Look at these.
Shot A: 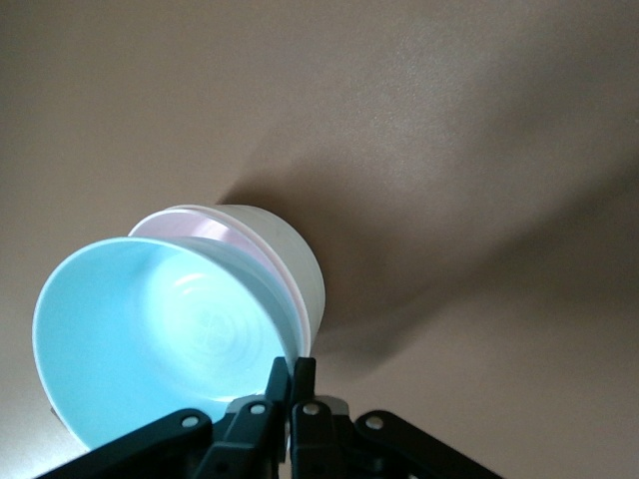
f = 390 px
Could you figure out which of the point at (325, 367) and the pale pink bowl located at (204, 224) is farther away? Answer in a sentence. In this photo, of the point at (325, 367) and the pale pink bowl located at (204, 224), the more distant one is the point at (325, 367).
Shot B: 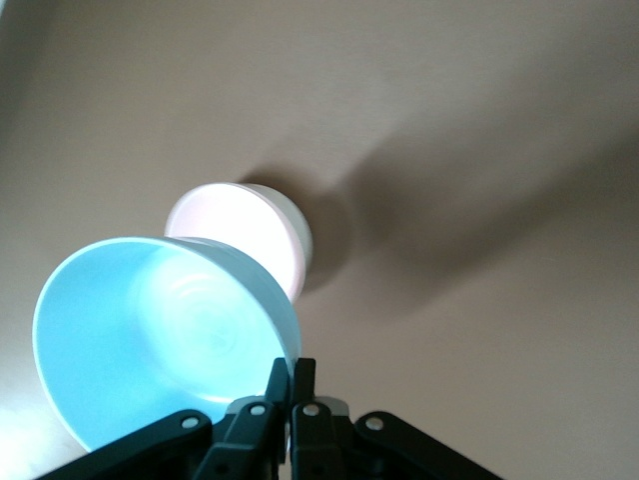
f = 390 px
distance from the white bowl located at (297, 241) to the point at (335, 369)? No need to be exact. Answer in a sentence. The actual distance between the white bowl located at (297, 241) and the point at (335, 369) is close to 0.15 meters.
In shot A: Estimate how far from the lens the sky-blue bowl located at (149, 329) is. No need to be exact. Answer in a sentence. The sky-blue bowl located at (149, 329) appears at a camera distance of 0.20 meters.
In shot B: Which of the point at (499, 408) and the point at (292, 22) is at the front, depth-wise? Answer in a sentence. Of the point at (499, 408) and the point at (292, 22), the one in front from the camera's view is the point at (292, 22).
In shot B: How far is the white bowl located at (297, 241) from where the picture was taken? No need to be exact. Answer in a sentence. The distance from the camera to the white bowl located at (297, 241) is 0.28 meters.
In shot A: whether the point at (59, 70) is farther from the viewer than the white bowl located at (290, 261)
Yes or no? yes
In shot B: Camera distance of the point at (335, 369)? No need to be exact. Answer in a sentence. The estimated depth of the point at (335, 369) from the camera is 0.37 meters.
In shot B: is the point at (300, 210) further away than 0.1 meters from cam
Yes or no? yes
